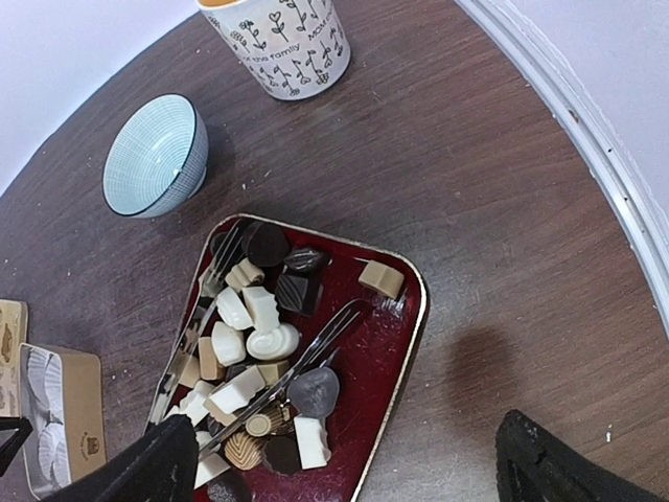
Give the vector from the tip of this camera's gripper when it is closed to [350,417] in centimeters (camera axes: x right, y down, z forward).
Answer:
(0.6, 5.7, 12.3)

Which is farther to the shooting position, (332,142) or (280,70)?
(332,142)

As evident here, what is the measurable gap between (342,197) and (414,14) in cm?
19.9

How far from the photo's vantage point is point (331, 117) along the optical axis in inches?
10.93

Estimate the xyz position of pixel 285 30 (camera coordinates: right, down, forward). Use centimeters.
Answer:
(-3.6, -14.7, 20.8)

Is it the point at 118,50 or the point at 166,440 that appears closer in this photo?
the point at 166,440

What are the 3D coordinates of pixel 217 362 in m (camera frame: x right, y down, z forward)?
(-0.086, 0.081, 0.234)

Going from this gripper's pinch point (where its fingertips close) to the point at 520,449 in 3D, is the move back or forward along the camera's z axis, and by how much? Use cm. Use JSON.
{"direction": "back", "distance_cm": 1.7}

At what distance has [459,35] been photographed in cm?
26.3

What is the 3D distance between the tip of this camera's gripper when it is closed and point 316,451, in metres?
0.13

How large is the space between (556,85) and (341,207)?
235 millimetres

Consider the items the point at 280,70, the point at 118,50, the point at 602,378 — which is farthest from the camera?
the point at 118,50

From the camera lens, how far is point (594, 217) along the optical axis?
0.658 feet

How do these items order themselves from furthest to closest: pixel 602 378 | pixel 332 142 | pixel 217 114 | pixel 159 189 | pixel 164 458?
pixel 217 114 > pixel 159 189 > pixel 332 142 > pixel 602 378 > pixel 164 458

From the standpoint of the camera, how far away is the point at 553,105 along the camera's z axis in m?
0.23

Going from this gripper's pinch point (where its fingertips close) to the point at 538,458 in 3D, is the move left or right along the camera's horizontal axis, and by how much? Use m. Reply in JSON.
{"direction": "right", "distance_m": 0.047}

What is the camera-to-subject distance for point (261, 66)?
241mm

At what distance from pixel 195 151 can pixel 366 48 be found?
17.5cm

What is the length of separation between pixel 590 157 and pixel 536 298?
0.387 ft

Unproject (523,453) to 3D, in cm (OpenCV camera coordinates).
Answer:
(4.8, 5.4, 7.4)

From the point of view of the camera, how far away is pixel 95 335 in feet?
1.00

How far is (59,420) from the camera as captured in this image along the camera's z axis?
28.4 cm

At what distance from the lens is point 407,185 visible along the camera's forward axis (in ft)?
0.81

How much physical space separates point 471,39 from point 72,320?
0.50 metres

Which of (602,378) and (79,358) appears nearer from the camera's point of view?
(602,378)

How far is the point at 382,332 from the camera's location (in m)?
0.22

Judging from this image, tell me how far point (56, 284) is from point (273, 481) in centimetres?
35.5
